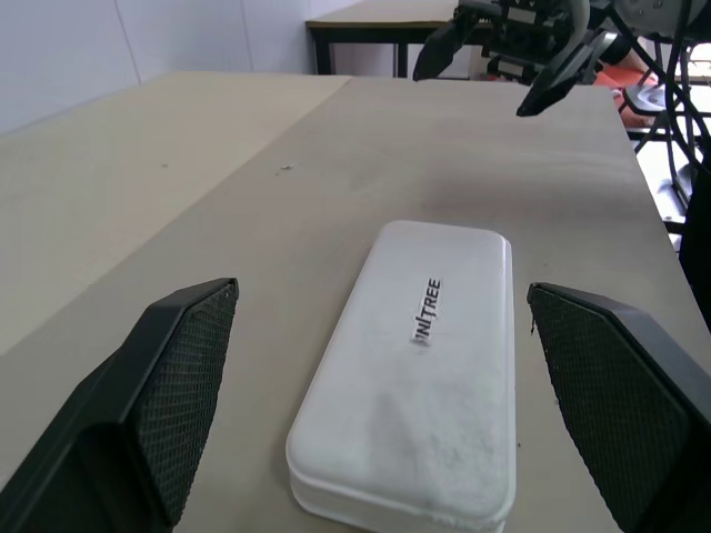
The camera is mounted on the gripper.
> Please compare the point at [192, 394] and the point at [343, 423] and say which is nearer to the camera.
The point at [192, 394].
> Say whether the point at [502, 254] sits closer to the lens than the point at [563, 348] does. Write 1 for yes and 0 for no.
0
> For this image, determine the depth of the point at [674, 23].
Roughly 29 cm.
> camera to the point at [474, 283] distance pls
Roughly 24 cm.
